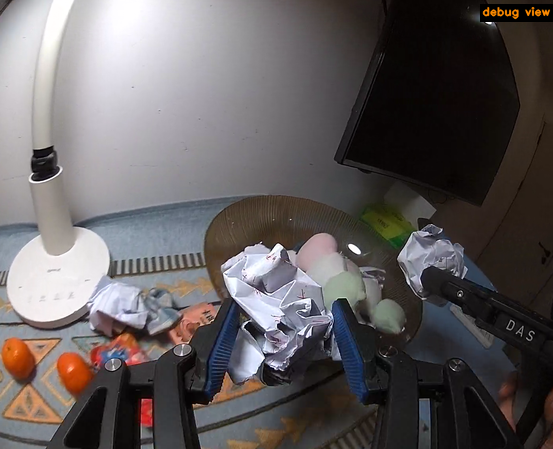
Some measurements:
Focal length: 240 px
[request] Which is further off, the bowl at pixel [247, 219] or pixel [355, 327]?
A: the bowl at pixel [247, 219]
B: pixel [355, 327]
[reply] A
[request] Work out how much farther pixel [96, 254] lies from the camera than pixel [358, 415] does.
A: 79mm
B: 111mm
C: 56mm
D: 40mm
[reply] C
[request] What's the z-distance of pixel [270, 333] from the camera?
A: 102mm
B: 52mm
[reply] A
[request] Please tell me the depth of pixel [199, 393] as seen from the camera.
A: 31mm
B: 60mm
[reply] B
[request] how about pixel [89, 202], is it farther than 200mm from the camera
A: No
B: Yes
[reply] B
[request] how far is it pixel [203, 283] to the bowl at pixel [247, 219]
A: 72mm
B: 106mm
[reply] B
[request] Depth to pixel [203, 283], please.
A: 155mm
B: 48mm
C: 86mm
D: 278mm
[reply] D
